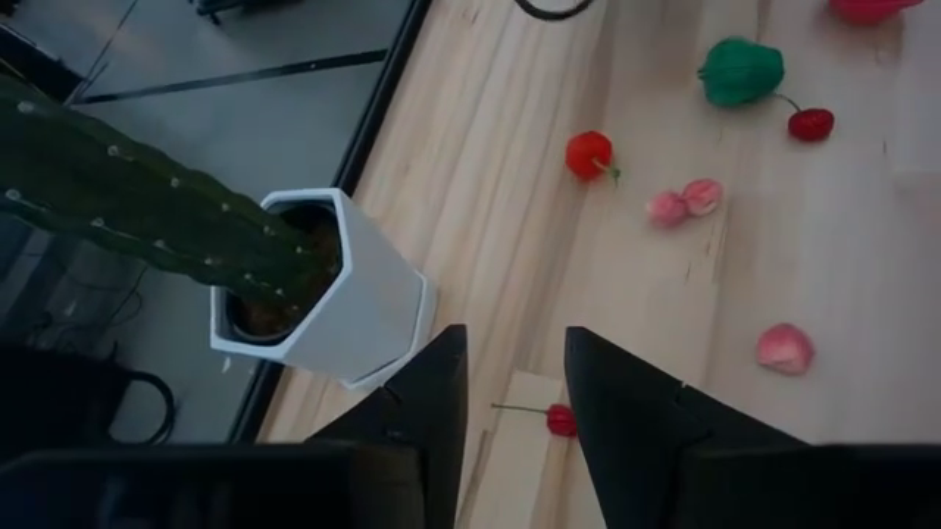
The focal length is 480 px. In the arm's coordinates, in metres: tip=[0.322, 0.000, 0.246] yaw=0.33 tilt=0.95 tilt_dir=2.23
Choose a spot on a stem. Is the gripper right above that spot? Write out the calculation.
Stem: pixel (521, 409)
Going straight down, the gripper lands at: (652, 476)
Gap right in the picture ~ -0.086 m
Gap up in the picture ~ 0.052 m
Picture right, in the arm's axes = (cos(yaw), sin(yaw)) = (cos(0.33), sin(0.33)) = (0.946, 0.324)
Picture up, in the arm's axes = (-sin(yaw), cos(yaw)) = (-0.324, 0.946)
Move = gap right * picture right + gap up * picture up = -0.086 * (0.946, 0.324) + 0.052 * (-0.324, 0.946) = (-0.098, 0.021) m
New position = tip + move = (0.322, 0.000) + (-0.098, 0.021) = (0.224, 0.021) m
Length of the move = sqrt((-0.098)**2 + 0.021**2) = 0.100 m
Lined up (within 0.02 m)? 0.100 >= 0.02, so no
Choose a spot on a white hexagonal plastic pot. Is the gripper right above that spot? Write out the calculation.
White hexagonal plastic pot: pixel (358, 338)
Going straight down, the gripper lands at: (652, 476)
Gap right in the picture ~ -0.182 m
Gap up in the picture ~ 0.095 m
Picture right, in the arm's axes = (cos(yaw), sin(yaw)) = (cos(0.33), sin(0.33)) = (0.946, 0.324)
Picture up, in the arm's axes = (-sin(yaw), cos(yaw)) = (-0.324, 0.946)
Move = gap right * picture right + gap up * picture up = -0.182 * (0.946, 0.324) + 0.095 * (-0.324, 0.946) = (-0.203, 0.031) m
New position = tip + move = (0.322, 0.000) + (-0.203, 0.031) = (0.119, 0.031) m
Length of the move = sqrt((-0.203)**2 + 0.031**2) = 0.205 m
Lined up (within 0.02 m)? 0.205 >= 0.02, so no
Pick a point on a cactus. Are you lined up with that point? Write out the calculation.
Cactus: pixel (93, 185)
Going straight down, the gripper lands at: (652, 476)
Gap right in the picture ~ -0.202 m
Gap up in the picture ~ 0.110 m
Picture right, in the arm's axes = (cos(yaw), sin(yaw)) = (cos(0.33), sin(0.33)) = (0.946, 0.324)
Picture up, in the arm's axes = (-sin(yaw), cos(yaw)) = (-0.324, 0.946)
Move = gap right * picture right + gap up * picture up = -0.202 * (0.946, 0.324) + 0.110 * (-0.324, 0.946) = (-0.227, 0.039) m
New position = tip + move = (0.322, 0.000) + (-0.227, 0.039) = (0.095, 0.039) m
Length of the move = sqrt((-0.227)**2 + 0.039**2) = 0.230 m
Lined up (within 0.02 m)? 0.230 >= 0.02, so no
